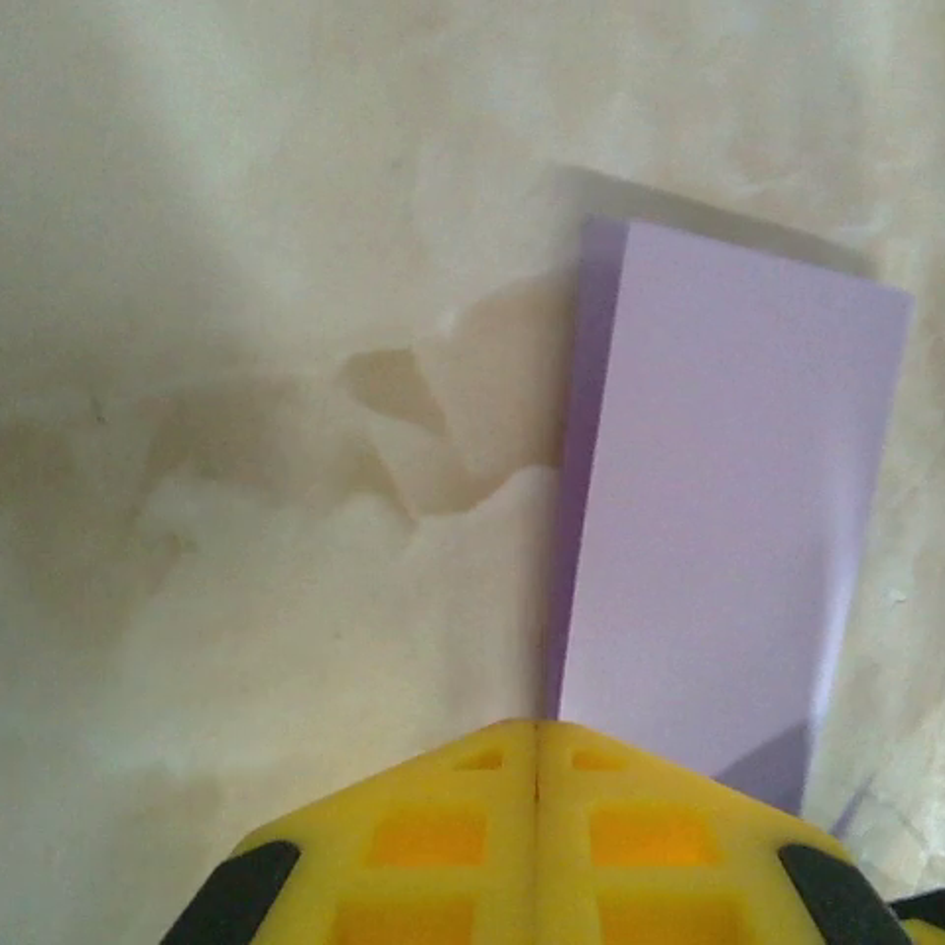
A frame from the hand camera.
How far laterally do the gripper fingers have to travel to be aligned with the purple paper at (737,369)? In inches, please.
It's 1.2 inches to the right.

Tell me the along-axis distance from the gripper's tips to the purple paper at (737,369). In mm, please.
49 millimetres forward.

